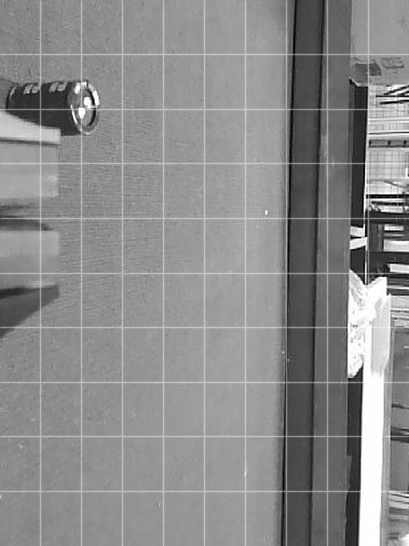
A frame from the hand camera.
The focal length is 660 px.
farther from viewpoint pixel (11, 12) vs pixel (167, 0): Pixel (167, 0).
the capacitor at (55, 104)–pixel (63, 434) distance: 0.214 meters.
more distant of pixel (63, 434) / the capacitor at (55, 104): Pixel (63, 434).
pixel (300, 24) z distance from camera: 0.883 meters.
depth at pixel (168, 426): 0.584 meters.
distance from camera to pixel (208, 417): 0.671 meters.
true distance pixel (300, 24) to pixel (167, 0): 0.409 meters.
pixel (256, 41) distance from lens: 0.742 meters.
